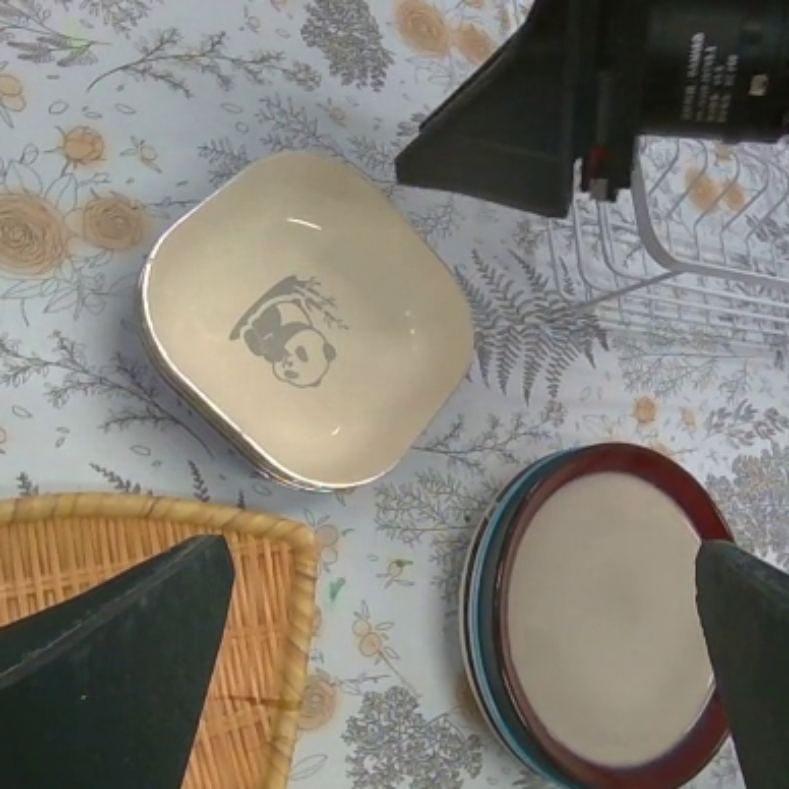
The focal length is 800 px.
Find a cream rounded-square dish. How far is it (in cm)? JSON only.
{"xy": [306, 318], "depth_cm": 40.4}
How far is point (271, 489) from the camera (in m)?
0.400
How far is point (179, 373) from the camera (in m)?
0.332
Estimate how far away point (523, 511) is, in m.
0.435
